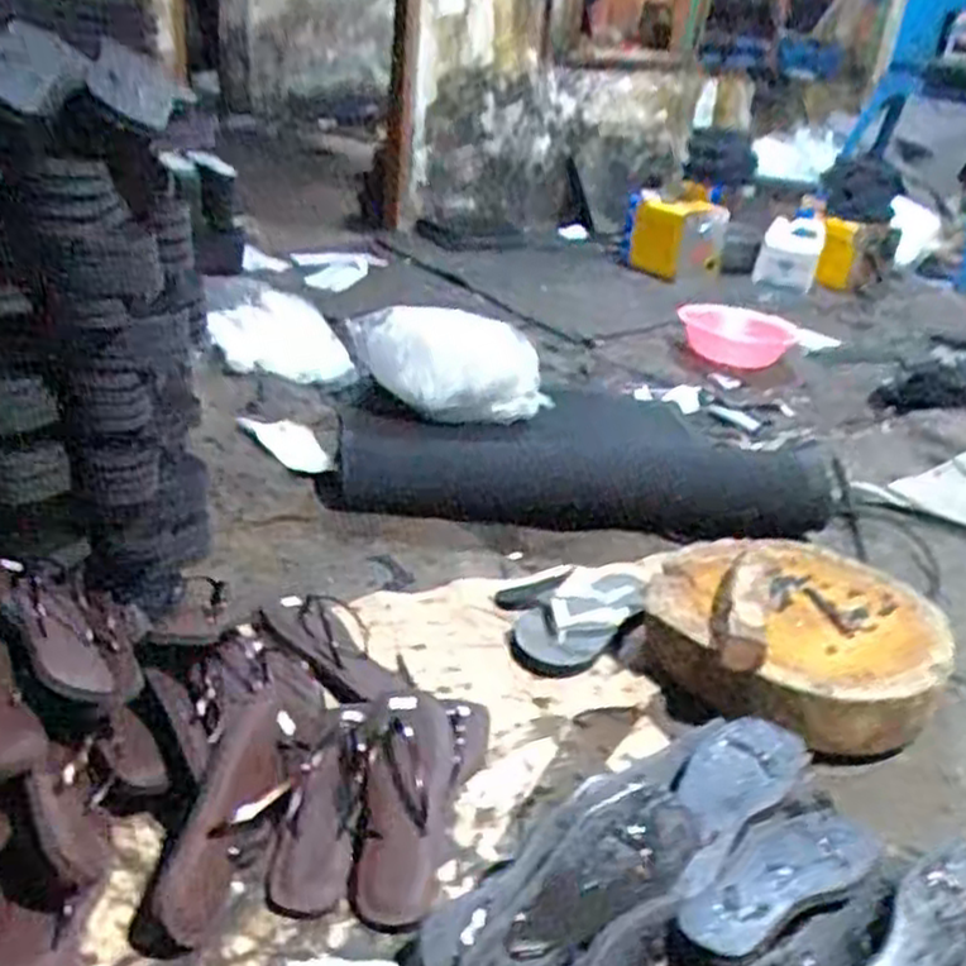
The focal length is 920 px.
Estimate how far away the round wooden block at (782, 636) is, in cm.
112.4
